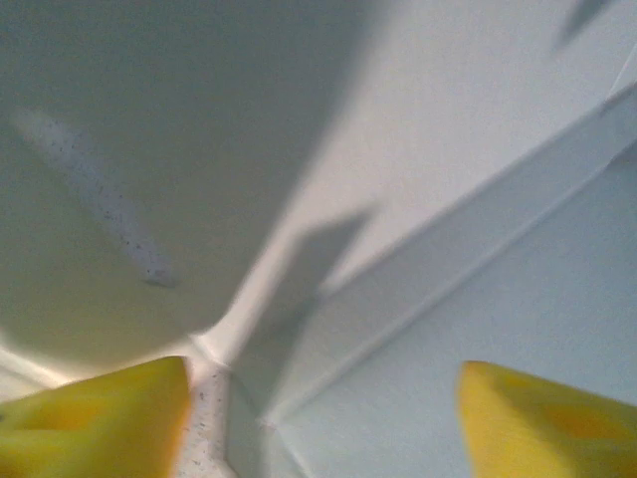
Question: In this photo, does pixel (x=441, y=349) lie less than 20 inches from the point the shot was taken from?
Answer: Yes

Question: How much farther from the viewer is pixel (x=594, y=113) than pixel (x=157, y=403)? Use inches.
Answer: About 5.5 inches

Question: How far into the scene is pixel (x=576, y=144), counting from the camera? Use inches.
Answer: About 8.5 inches

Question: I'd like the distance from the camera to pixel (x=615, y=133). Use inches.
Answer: About 8.6 inches

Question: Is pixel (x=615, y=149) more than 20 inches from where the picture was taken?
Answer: No

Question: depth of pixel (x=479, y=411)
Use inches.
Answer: About 3.3 inches

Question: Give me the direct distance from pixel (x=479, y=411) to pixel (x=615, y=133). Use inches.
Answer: About 8.4 inches

